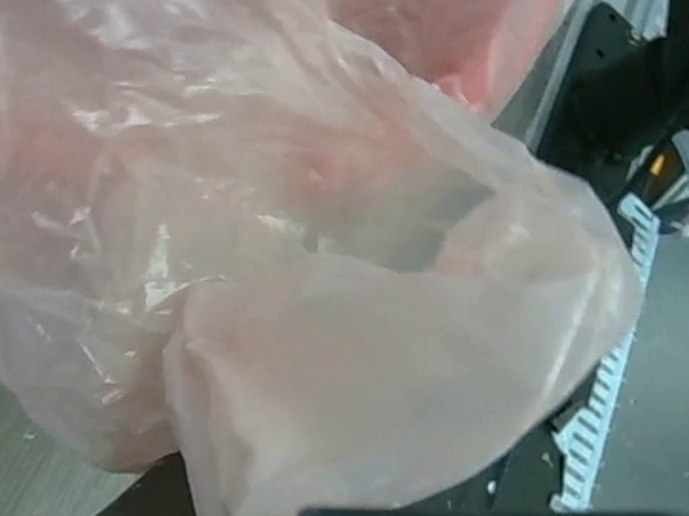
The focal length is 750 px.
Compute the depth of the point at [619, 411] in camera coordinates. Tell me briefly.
About 49.0 centimetres from the camera.
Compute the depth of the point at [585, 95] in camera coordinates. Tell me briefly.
About 52.7 centimetres from the camera.
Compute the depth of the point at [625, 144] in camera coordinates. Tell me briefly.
About 52.3 centimetres from the camera.
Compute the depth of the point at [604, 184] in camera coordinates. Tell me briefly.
About 53.3 centimetres from the camera.
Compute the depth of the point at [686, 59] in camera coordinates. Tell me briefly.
About 44.9 centimetres from the camera.
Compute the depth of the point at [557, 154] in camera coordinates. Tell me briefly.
About 51.9 centimetres from the camera.
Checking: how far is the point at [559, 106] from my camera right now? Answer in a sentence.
I'd say 53.6 centimetres.
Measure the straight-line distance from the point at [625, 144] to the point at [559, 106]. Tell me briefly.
Straight line: 5.1 centimetres.
